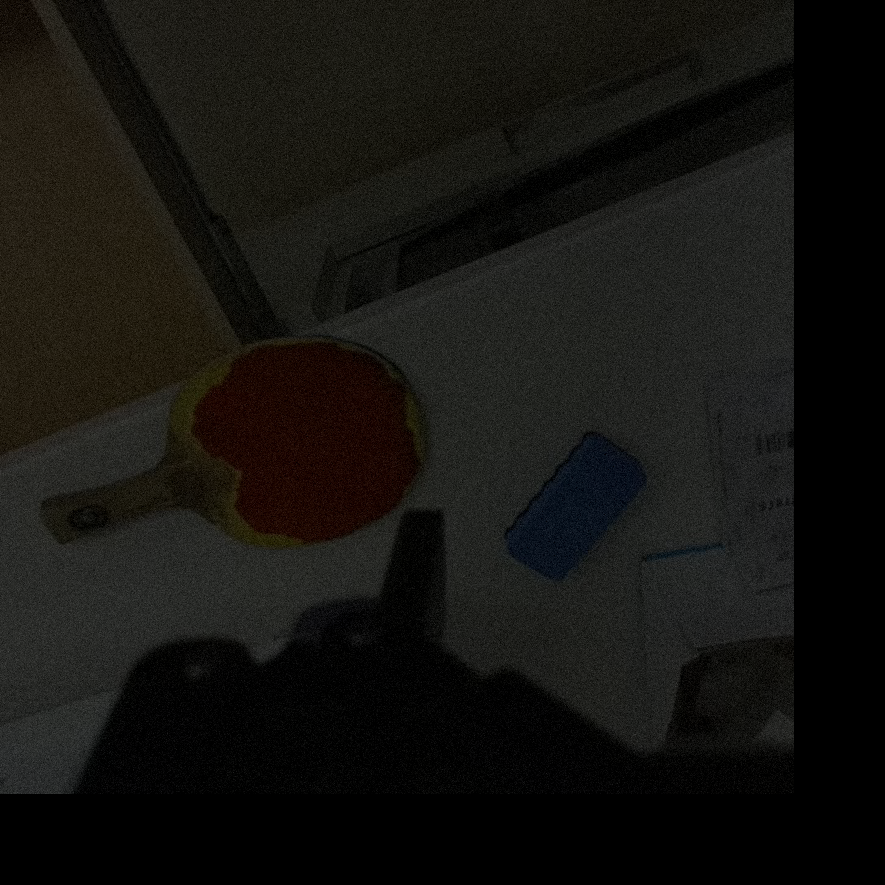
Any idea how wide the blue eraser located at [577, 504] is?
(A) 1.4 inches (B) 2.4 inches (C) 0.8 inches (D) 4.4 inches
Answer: (B)
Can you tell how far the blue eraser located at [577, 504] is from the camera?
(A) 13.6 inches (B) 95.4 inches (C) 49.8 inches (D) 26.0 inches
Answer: (D)
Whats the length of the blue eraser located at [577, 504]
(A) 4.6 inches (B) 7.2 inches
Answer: (A)
